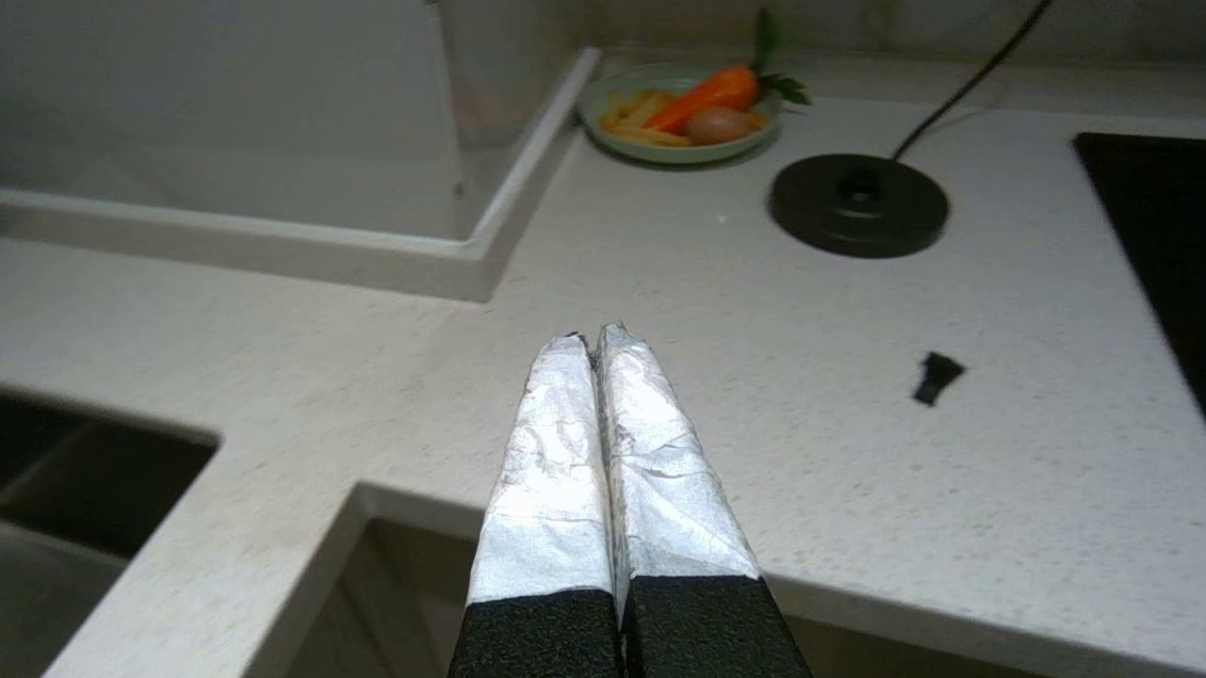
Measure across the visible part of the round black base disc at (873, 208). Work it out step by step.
Real size ~ 13.2 cm
Endpoints: (772, 191), (945, 220)
Apparent size = sqrt((945 - 772)**2 + (220 - 191)**2) = 175 px
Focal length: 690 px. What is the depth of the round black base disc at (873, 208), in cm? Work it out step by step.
Depth = focal length * real size / apparent size = 690 * 13.2 / 175 = 52.0 cm
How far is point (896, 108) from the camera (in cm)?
67.7
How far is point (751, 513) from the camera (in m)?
0.382
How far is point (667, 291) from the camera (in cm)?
51.7
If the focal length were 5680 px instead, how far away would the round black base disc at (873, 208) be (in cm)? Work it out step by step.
Depth = focal length * real size / apparent size = 5680 * 13.2 / 175 = 428.4 cm
